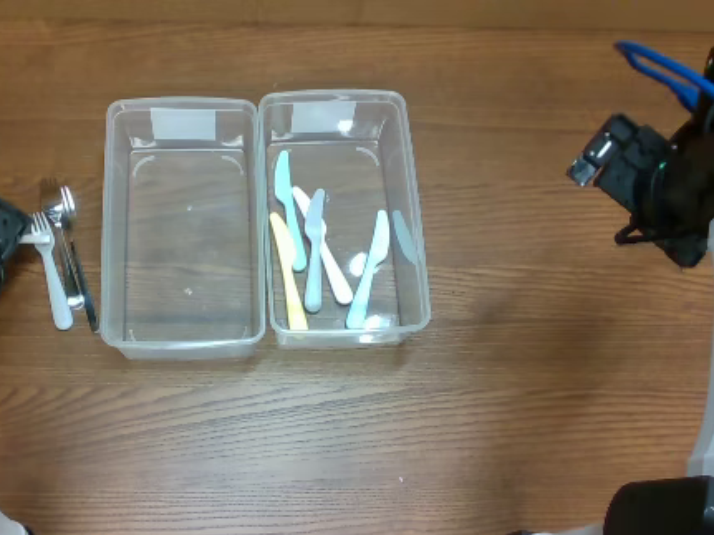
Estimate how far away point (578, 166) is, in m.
0.68
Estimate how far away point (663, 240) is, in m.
0.66
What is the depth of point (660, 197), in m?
0.60
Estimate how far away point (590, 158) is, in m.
0.67
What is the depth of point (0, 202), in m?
0.86
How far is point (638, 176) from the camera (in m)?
0.64
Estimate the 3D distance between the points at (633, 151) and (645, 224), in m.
0.06
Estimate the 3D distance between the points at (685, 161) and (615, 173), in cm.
8.1
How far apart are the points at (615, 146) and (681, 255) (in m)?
0.11
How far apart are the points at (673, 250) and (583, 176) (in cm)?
10.0
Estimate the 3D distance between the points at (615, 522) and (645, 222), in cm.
27.7
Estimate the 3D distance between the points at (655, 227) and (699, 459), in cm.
26.7
